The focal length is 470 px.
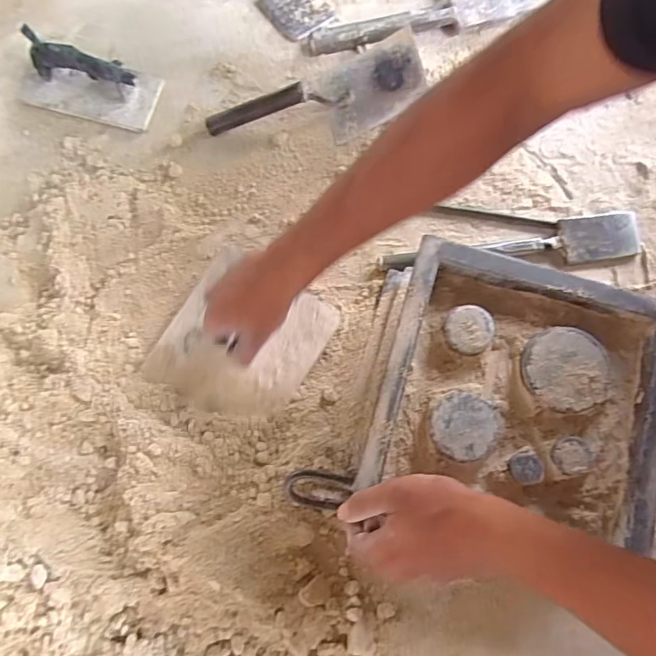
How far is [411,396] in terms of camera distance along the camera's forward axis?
1.391 ft

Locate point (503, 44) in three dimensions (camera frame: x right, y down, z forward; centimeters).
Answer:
(11.3, -18.3, 30.2)

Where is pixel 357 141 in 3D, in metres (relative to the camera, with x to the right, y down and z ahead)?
(0.038, -0.243, 0.610)

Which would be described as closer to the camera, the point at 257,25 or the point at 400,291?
the point at 400,291

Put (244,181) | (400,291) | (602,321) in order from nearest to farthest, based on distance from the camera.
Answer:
(602,321) < (400,291) < (244,181)

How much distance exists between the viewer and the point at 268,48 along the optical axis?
64.8cm

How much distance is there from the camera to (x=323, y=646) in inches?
18.02

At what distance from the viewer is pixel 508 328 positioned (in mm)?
437

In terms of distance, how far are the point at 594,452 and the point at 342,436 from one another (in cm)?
23.4

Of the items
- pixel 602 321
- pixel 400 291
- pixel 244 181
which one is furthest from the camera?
pixel 244 181

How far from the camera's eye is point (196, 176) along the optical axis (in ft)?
1.985

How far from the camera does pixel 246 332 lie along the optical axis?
18.43 inches

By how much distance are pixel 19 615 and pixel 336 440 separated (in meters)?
0.342

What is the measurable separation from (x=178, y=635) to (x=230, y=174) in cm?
52.1

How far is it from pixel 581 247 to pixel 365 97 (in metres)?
0.327

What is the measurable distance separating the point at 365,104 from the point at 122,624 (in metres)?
0.645

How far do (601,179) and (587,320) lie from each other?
0.264 metres

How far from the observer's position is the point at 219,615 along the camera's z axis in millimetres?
453

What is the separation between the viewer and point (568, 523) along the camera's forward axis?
1.291ft

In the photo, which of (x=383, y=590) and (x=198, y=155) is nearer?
(x=383, y=590)

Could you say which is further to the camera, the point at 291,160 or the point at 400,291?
the point at 291,160

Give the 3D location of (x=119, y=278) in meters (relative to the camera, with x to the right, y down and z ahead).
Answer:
(-0.248, -0.059, 0.560)

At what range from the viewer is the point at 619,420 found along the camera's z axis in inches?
16.21
